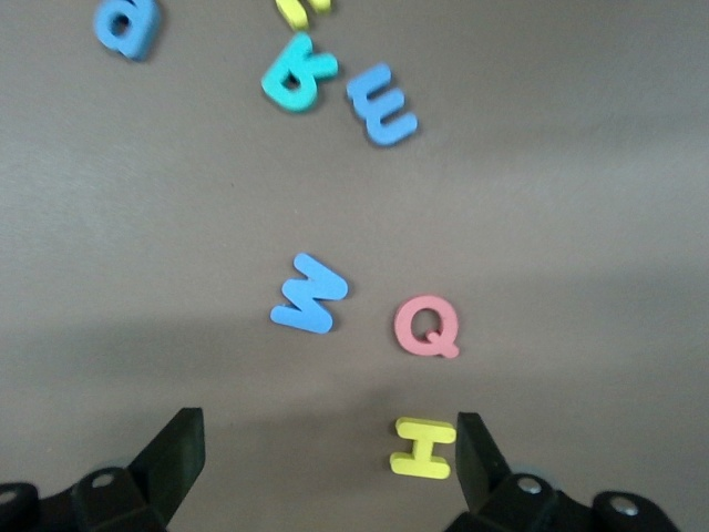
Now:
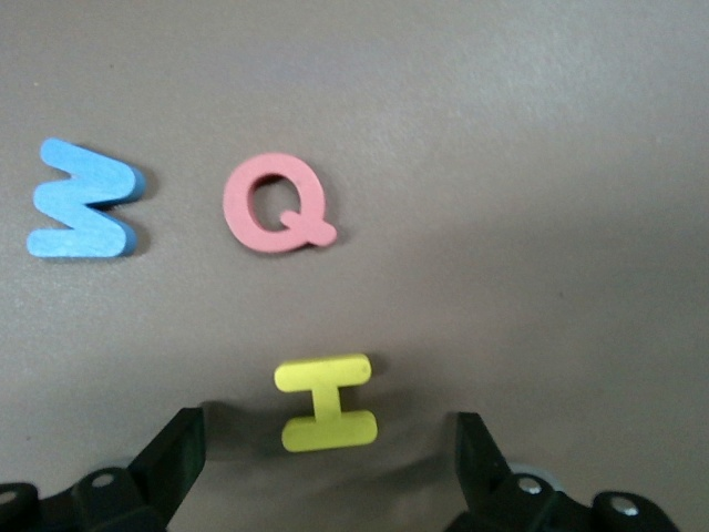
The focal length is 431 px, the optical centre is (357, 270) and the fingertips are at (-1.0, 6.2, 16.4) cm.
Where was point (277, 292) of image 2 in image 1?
[410, 375]
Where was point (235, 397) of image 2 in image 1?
[367, 432]
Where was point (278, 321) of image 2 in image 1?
[406, 393]
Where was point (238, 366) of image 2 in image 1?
[375, 414]
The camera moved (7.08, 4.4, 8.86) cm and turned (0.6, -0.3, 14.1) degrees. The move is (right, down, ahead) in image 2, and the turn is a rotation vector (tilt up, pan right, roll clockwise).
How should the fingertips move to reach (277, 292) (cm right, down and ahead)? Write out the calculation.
Match in image 1: (410, 375)
Lens distortion: small
Without the rotation = (410, 375) rotated by (-0.6, 0.3, -14.1) degrees = (437, 363)
Parallax in x = 437 - 277 = 160 px
Pixels from centre = 437 - 357 = 80 px
Depth = (focal length * move right - pixels from centre * move ahead) / parallax = (431 * 7.08 - 80 * 8.86) / 160 = (3051.48 - 708.8) / 160 = 2342.68 / 160 = 14.6 cm
Right of the camera = (x - centre x) * depth / focal length = (277 - 357) * 14.6 / 431 = -2.7 cm
Down from the camera = (y - centre y) * depth / focal length = (292 - 270) * 14.6 / 431 = 0.7 cm
From the fingertips = (right, down, depth) - fingertips = (-2.7, 0.7, 14.6) - (-1.0, 6.2, 16.4) = (-1.7, -5.5, -1.8) cm
Would the fingertips close on that exact spot? no
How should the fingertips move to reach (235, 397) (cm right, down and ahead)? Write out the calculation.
Match in image 1: (367, 432)
Lens distortion: small
Without the rotation = (367, 432) rotated by (-0.6, 0.3, -14.1) degrees = (409, 430)
Parallax in x = 409 - 235 = 174 px
Pixels from centre = 409 - 357 = 52 px
Depth = (focal length * move right - pixels from centre * move ahead) / parallax = (431 * 7.08 - 52 * 8.86) / 174 = (3051.48 - 460.72) / 174 = 2590.76 / 174 = 14.9 cm
Right of the camera = (x - centre x) * depth / focal length = (235 - 357) * 14.9 / 431 = -4.2 cm
Down from the camera = (y - centre y) * depth / focal length = (397 - 270) * 14.9 / 431 = 4.4 cm
From the fingertips = (right, down, depth) - fingertips = (-4.2, 4.4, 14.9) - (-1.0, 6.2, 16.4) = (-3.2, -1.8, -1.5) cm
Would the fingertips close on that exact spot? no
